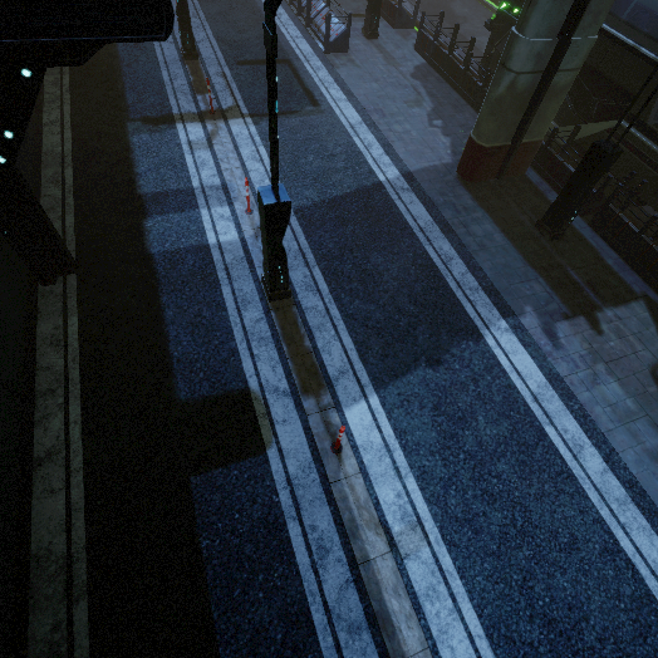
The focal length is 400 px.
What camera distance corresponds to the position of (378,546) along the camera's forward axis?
6103 millimetres

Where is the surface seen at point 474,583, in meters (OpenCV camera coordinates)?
(2.19, 3.84, 5.94)

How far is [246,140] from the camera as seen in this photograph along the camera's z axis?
12060 millimetres

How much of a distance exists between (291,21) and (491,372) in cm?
1738

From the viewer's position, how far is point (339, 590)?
18.9 feet

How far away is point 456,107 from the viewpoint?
47.2 ft

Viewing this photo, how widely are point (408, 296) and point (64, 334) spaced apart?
23.1 feet

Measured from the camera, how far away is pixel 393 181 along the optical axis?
454 inches

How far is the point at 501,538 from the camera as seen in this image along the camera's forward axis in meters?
6.33

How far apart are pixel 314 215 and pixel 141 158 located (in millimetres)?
5061

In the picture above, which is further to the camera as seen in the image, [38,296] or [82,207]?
[82,207]

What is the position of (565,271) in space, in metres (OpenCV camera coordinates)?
(5.96, -1.43, 10.00)

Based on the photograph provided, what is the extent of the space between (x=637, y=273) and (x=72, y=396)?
1307 centimetres

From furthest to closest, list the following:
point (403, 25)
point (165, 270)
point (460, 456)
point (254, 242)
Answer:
1. point (403, 25)
2. point (254, 242)
3. point (165, 270)
4. point (460, 456)

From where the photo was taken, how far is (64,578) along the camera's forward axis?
18.4ft

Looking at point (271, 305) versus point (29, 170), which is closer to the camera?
point (271, 305)

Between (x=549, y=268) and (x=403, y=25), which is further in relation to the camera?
(x=403, y=25)

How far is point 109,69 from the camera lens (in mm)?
13684

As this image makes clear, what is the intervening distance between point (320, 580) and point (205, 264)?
6.67 m

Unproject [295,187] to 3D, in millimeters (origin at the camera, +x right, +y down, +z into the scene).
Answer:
(-888, -3817, 10982)

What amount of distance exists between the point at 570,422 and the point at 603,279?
4.45 meters

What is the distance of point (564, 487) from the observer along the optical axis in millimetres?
6874

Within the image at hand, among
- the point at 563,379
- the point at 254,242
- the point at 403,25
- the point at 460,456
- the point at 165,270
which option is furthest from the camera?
the point at 403,25
